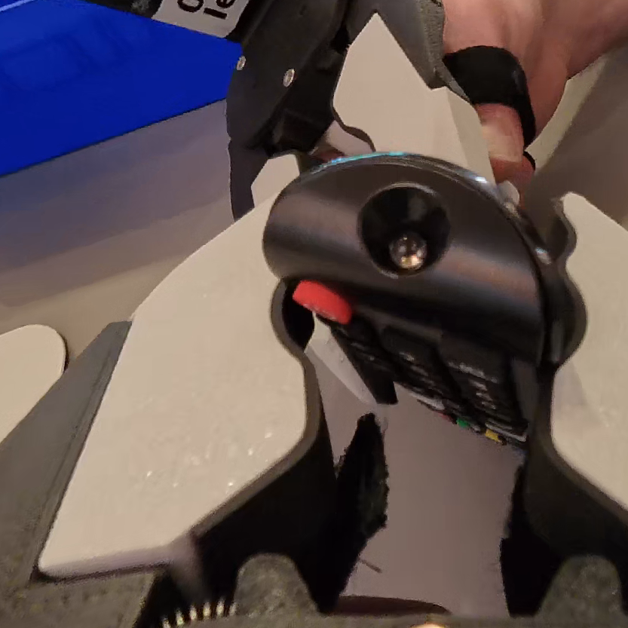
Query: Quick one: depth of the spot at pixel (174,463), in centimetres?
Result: 7.6 centimetres
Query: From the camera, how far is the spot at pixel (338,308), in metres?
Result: 0.089 metres
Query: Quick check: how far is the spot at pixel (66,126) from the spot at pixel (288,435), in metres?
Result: 0.399 metres
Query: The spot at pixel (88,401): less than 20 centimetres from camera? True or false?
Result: true
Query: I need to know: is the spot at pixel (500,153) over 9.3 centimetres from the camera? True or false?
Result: true
